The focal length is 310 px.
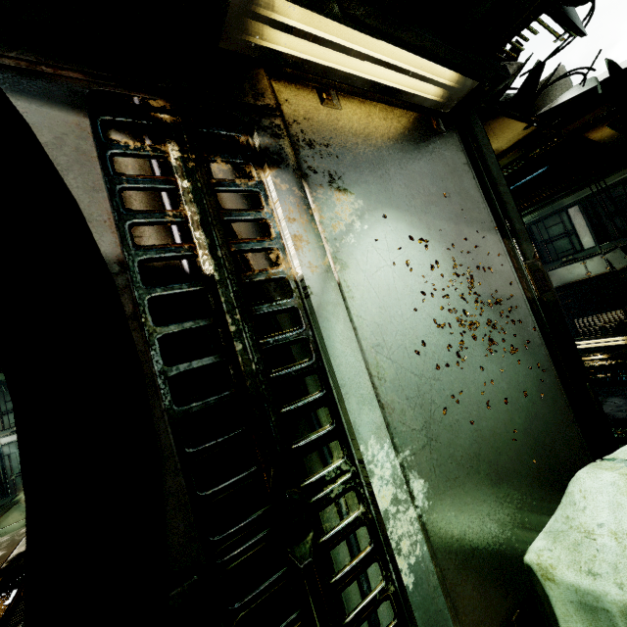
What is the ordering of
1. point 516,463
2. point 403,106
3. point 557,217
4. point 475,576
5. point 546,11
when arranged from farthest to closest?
point 557,217, point 546,11, point 403,106, point 516,463, point 475,576

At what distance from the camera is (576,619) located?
101cm

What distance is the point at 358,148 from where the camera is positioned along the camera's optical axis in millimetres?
1675

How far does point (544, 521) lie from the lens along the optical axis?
1.64 metres

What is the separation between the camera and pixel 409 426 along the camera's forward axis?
1.34 meters

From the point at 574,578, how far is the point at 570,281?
12609 mm

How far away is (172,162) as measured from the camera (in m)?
1.11

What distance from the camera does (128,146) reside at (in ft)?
3.42

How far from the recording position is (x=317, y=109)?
1.59 m

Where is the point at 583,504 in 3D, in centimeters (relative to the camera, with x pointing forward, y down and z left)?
(118, 72, -102)

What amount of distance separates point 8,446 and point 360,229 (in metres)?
18.8

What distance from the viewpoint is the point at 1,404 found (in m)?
13.6

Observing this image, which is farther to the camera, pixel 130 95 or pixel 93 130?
pixel 130 95

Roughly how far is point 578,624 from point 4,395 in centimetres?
1941

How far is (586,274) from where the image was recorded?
33.8 ft

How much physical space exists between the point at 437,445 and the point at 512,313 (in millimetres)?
1153

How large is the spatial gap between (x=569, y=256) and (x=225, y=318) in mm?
13186

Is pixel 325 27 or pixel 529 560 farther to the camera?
pixel 325 27

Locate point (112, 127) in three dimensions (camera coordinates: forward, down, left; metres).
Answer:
(1.03, -0.61, 0.66)

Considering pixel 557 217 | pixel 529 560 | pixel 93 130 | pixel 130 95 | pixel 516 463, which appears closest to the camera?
pixel 93 130

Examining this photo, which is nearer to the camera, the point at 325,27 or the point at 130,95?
the point at 130,95

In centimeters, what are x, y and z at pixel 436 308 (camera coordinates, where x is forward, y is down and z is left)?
(165, -3, -65)

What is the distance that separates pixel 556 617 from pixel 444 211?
1.89 meters
